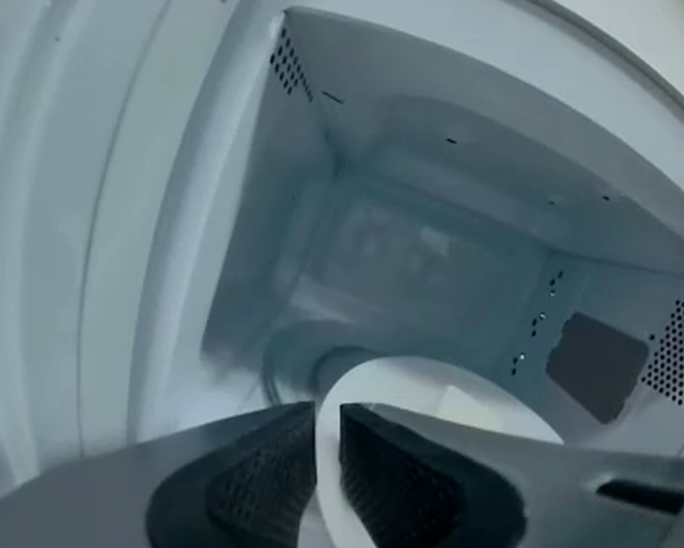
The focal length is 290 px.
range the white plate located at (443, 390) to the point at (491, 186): 190 millimetres.
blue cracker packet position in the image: Not found.
